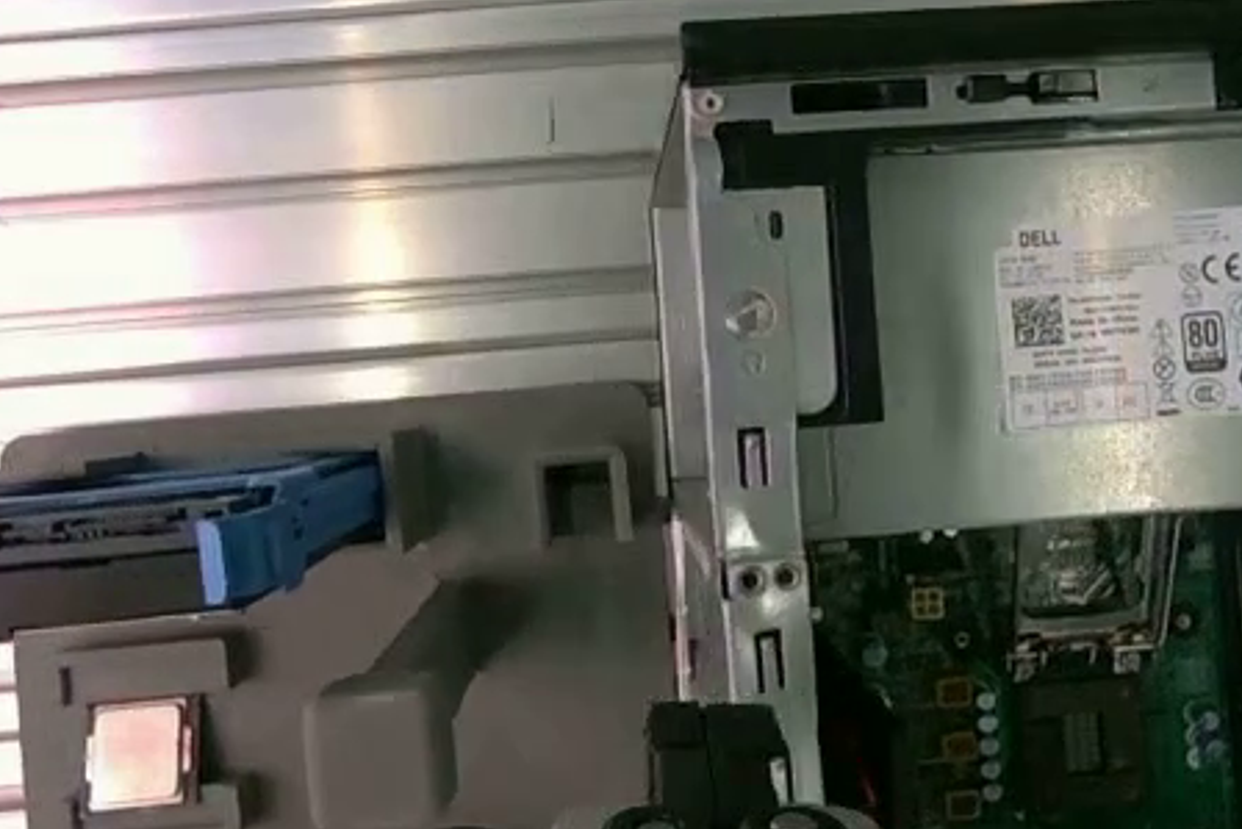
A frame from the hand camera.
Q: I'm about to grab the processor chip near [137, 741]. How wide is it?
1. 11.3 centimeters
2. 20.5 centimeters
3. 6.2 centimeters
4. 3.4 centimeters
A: 4. 3.4 centimeters
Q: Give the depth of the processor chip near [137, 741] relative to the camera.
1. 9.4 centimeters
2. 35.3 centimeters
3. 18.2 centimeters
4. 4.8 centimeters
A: 2. 35.3 centimeters
